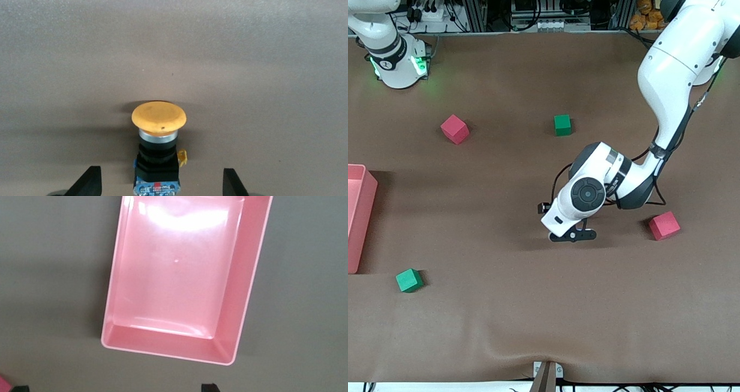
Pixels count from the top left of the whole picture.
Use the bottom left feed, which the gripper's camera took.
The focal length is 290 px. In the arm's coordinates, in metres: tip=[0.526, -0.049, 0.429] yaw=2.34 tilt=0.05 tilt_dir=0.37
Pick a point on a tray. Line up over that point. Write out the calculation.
Tray: at (186, 266)
Going straight down, the gripper lands at: (131, 277)
Gap right in the picture ~ 0.111 m
Gap up in the picture ~ 0.021 m
Picture right, in the arm's axes = (cos(yaw), sin(yaw)) = (cos(2.34), sin(2.34)) = (-0.696, 0.718)
Picture up, in the arm's axes = (-sin(yaw), cos(yaw)) = (-0.718, -0.696)
Move = gap right * picture right + gap up * picture up = 0.111 * (-0.696, 0.718) + 0.021 * (-0.718, -0.696) = (-0.092, 0.065) m
Target = tip + move = (0.526, -0.049) + (-0.092, 0.065) = (0.434, 0.016) m
Distance to move = sqrt((-0.092)**2 + 0.065**2) = 0.113 m
Already lined up (within 0.02 m)? 0.113 >= 0.02, so no
